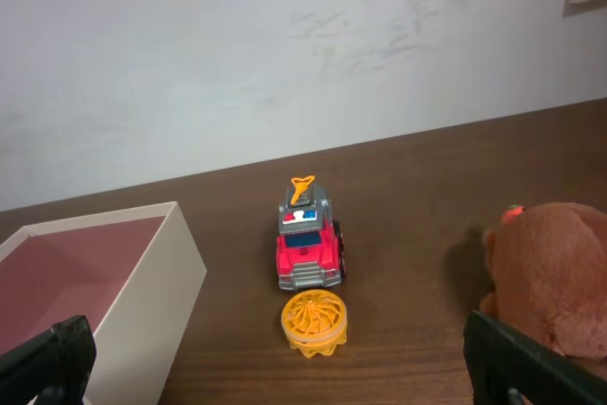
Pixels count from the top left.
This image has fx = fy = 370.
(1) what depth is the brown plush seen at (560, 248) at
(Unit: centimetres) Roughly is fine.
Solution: 21cm from the camera.
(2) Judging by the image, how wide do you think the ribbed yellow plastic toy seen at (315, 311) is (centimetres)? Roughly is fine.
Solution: Around 5cm, I'd say.
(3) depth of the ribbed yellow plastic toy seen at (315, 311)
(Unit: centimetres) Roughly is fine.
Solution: It's roughly 28cm from the lens.
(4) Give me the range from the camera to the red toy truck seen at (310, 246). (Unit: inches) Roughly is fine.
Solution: That's 13in.
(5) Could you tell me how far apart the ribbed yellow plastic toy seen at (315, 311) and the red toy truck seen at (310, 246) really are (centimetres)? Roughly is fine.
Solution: Close to 6cm.
